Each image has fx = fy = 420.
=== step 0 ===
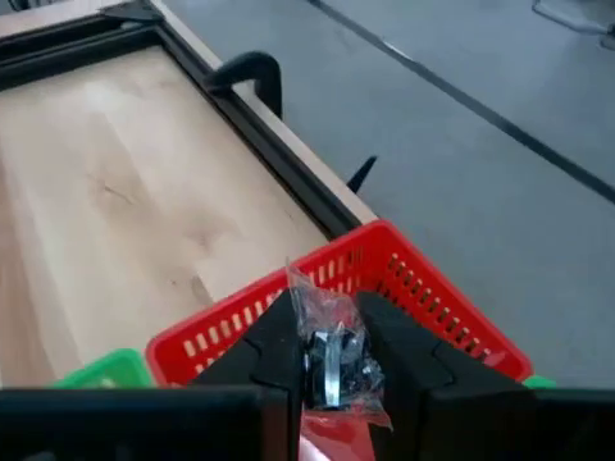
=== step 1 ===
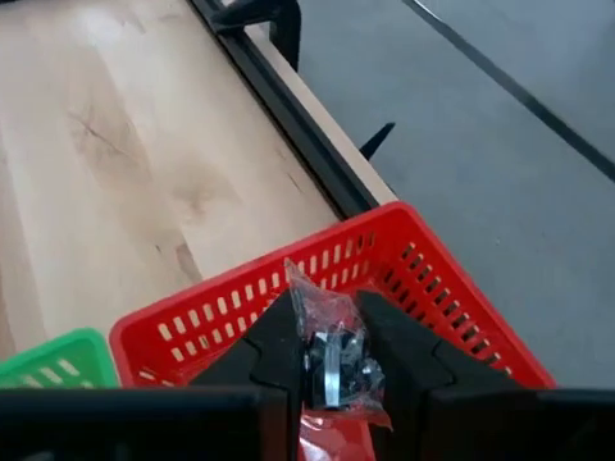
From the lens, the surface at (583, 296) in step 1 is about 4.1 ft away.
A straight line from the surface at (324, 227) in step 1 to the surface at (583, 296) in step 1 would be 4.2 ft long.
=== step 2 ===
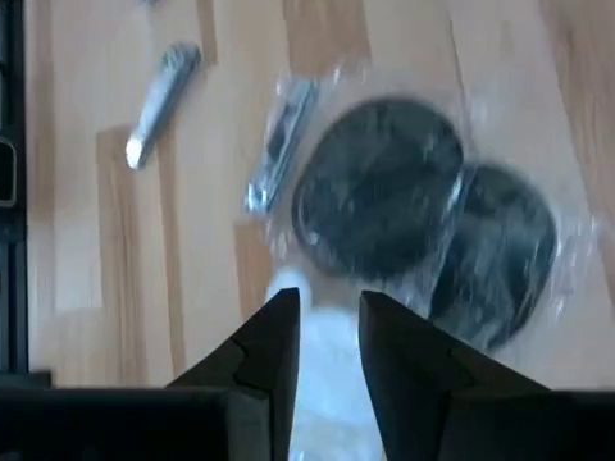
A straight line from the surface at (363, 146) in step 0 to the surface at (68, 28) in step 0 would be 4.5 ft long.
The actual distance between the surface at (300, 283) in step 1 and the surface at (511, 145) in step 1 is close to 5.6 ft.
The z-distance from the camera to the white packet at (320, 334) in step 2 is 0.6 ft.
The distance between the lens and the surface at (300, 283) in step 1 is 0.4 ft.
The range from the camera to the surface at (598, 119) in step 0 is 6.2 ft.
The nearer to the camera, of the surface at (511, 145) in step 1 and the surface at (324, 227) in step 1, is the surface at (324, 227) in step 1.
